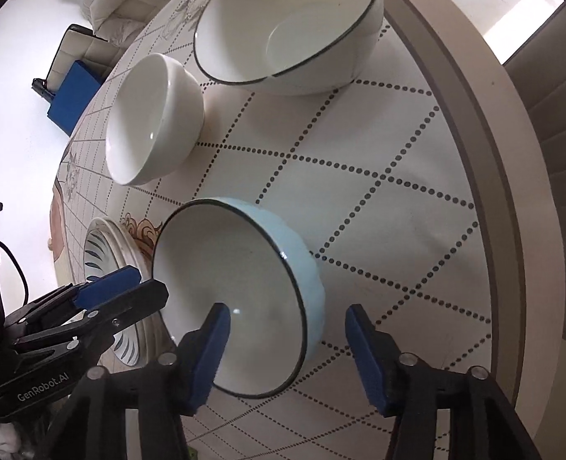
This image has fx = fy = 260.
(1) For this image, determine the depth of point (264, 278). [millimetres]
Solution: Around 151 mm
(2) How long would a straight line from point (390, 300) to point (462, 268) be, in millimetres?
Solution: Around 44 mm
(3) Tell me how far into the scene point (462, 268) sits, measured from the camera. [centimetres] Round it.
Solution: Around 11 cm
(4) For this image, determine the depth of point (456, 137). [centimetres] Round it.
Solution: Around 10 cm
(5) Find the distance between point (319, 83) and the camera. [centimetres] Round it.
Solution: Around 11 cm
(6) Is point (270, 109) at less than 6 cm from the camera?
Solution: No
